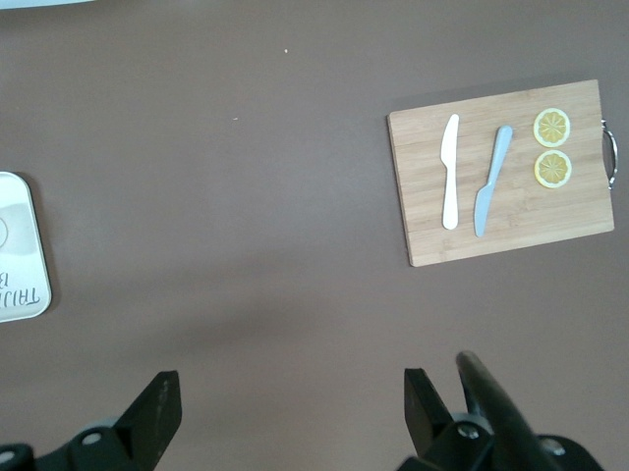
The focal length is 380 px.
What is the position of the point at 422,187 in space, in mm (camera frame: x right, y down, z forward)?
(160, -75, 578)

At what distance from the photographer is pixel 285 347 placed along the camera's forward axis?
597 millimetres

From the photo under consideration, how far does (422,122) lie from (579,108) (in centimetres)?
24.9

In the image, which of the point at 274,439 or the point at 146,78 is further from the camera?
the point at 274,439

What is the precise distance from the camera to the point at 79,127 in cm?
56.1

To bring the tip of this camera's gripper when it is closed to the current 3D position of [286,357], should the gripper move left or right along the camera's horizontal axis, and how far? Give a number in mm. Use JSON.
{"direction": "left", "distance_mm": 37}

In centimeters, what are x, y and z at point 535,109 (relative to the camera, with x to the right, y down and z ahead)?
(33.5, -19.7, 57.9)

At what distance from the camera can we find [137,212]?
574mm

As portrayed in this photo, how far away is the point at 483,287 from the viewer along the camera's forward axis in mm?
604

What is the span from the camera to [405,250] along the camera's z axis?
595 mm

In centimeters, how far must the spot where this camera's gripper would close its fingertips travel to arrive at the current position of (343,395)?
48.6

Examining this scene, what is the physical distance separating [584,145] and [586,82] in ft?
0.315

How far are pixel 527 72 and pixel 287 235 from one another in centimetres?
45.0

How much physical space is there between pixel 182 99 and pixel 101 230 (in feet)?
0.761

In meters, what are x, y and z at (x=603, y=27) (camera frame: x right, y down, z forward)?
(0.445, -0.325, 0.586)

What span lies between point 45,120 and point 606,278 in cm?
90.8

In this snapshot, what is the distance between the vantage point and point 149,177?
0.571 meters

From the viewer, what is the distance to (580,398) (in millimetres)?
625

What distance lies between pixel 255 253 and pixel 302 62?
0.976 ft

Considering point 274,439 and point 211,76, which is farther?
point 274,439

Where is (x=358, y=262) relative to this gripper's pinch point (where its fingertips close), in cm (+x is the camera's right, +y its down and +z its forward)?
(7.5, -2.0, 42.9)

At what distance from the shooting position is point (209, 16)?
1.829ft

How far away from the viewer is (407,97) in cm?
57.9

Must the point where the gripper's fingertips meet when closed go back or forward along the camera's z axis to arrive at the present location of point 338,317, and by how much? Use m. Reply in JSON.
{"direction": "forward", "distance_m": 0.434}
